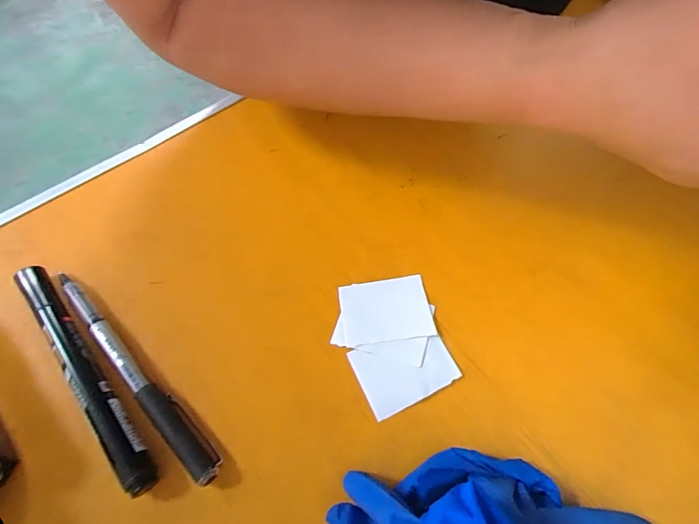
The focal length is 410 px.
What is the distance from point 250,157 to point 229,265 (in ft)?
0.271

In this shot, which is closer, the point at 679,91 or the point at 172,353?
the point at 679,91

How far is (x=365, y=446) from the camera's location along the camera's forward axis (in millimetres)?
208

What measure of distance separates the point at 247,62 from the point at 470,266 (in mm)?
170

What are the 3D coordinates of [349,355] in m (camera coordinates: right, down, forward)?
(0.000, 0.052, 0.228)

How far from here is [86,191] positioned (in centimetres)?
26.7

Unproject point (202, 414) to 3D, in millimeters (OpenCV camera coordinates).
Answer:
(-77, 80, 213)

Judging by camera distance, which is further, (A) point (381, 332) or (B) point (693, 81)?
(A) point (381, 332)

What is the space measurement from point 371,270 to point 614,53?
0.157 metres

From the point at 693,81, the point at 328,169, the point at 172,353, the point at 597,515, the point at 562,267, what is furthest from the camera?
the point at 328,169

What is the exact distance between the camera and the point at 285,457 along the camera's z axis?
0.205 metres

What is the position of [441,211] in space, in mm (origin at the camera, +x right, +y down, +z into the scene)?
(61, -33, 270)

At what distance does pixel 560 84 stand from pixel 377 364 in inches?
6.16

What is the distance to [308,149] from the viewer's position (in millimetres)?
295

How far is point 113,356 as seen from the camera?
216 millimetres

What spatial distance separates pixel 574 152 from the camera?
289 mm

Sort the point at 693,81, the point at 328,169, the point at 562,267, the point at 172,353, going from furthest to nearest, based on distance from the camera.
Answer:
the point at 328,169 > the point at 562,267 > the point at 172,353 > the point at 693,81

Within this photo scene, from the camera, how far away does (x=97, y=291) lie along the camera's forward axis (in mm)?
240

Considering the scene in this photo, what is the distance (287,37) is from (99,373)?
196mm

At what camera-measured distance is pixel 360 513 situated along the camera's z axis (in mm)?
177

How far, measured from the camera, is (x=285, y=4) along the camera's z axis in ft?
0.638

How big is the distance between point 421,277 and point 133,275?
0.569 ft
